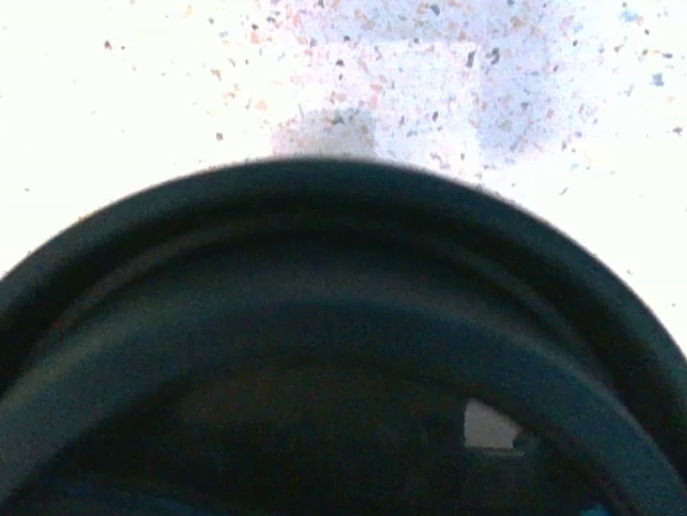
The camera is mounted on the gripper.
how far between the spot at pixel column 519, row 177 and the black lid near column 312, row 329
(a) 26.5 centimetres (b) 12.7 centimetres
b
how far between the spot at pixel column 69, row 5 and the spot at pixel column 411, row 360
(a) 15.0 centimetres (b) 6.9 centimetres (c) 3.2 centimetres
a
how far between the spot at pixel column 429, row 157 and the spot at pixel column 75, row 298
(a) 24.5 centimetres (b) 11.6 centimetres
b
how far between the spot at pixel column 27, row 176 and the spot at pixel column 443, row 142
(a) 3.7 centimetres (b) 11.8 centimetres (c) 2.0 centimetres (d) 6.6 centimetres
b
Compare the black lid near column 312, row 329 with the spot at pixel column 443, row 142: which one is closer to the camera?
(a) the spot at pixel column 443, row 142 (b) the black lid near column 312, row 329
b
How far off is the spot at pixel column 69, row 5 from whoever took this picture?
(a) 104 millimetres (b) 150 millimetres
b
